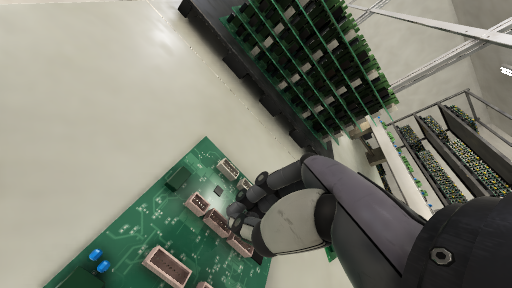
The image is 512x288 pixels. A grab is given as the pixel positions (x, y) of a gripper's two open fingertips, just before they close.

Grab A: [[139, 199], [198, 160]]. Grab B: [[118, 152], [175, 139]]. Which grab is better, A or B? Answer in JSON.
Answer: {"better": "A", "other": "misses"}

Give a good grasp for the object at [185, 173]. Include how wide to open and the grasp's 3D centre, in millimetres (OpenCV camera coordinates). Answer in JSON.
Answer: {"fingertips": [[133, 193], [207, 171]], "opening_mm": 64, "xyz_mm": [-65, 30, 151]}

